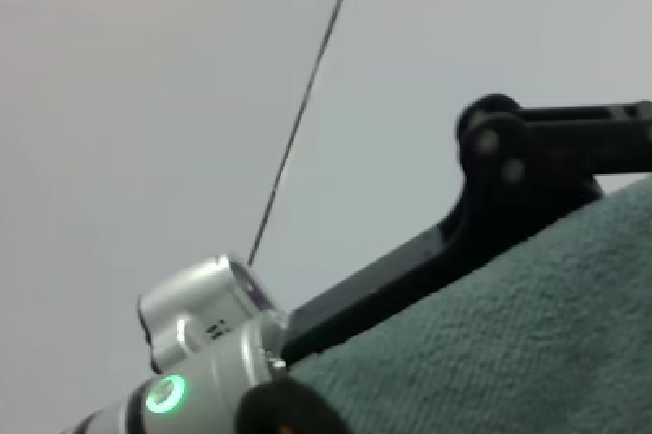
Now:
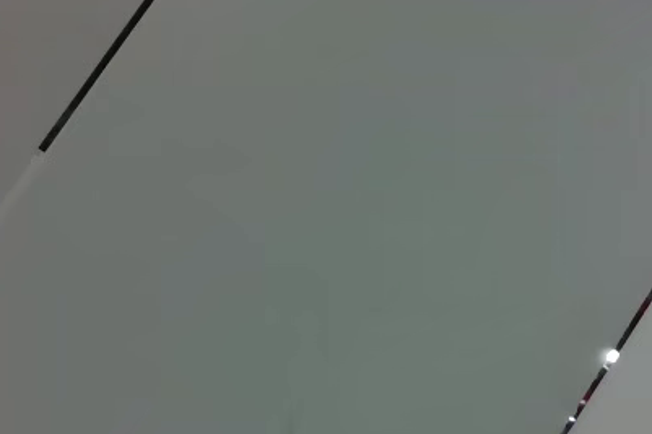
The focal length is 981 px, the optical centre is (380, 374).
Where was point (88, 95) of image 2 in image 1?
out of view
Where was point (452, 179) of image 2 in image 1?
out of view
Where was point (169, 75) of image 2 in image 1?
out of view
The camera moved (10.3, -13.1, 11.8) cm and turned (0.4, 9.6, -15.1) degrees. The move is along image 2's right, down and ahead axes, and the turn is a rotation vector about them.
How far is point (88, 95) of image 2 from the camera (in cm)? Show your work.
In image 1: out of view, so can't triangulate
Depth by eye: about 51.5 cm
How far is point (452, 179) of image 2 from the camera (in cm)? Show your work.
In image 1: out of view, so can't triangulate
Depth by eye: about 61.6 cm
